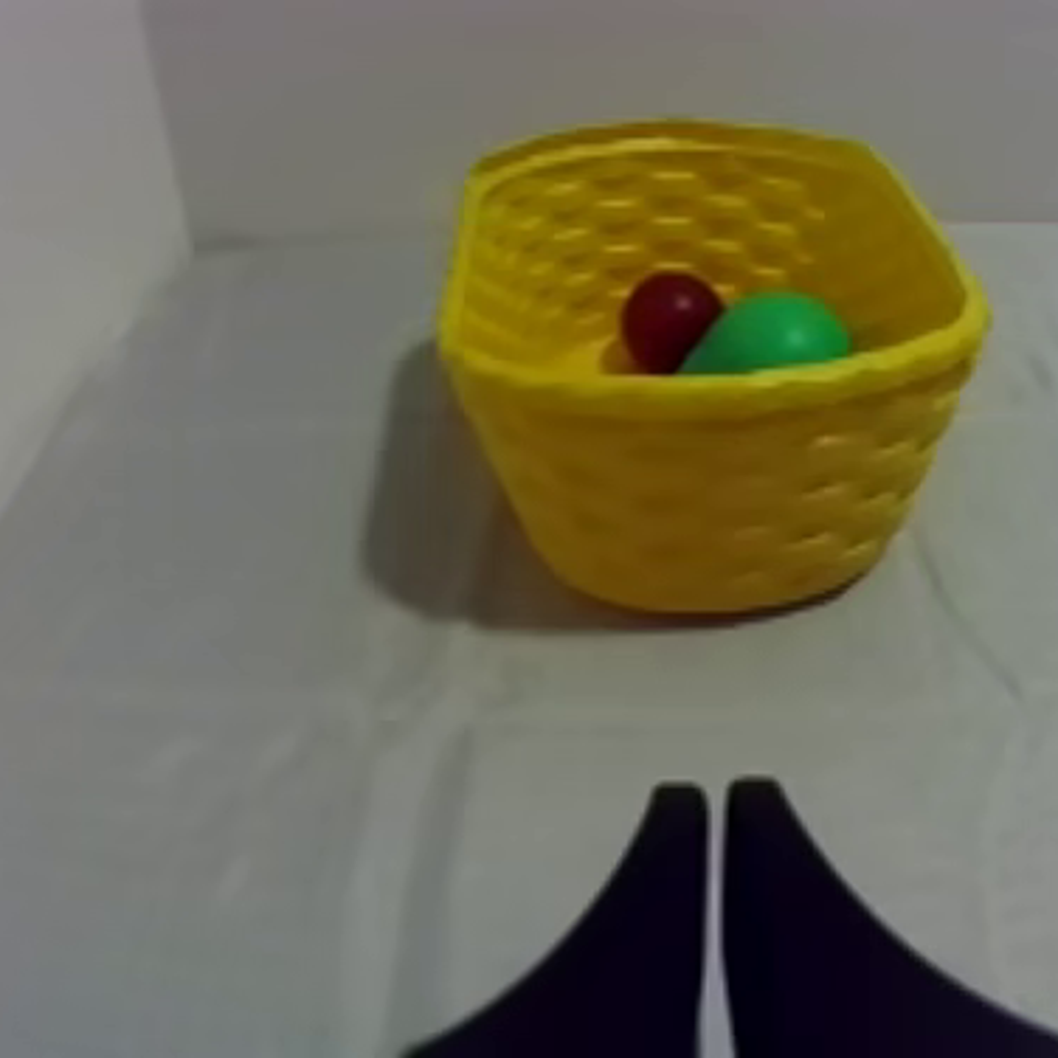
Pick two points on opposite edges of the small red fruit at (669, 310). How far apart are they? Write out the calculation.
Real size ≈ 4.6 cm
Opposite edges: (631, 360), (693, 280)
Apparent size = √((693 − 631)² + (360 − 280)²) = 101 px
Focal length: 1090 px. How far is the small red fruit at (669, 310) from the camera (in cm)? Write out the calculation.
Depth = focal length × real size / apparent size = 1090 × 4.6 / 101 = 49.6 cm
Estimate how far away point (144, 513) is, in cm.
46.6
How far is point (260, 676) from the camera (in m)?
0.380
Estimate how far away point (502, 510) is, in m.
0.448
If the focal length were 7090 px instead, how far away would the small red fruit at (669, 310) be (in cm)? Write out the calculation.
Depth = focal length × real size / apparent size = 7090 × 4.6 / 101 = 322.9 cm
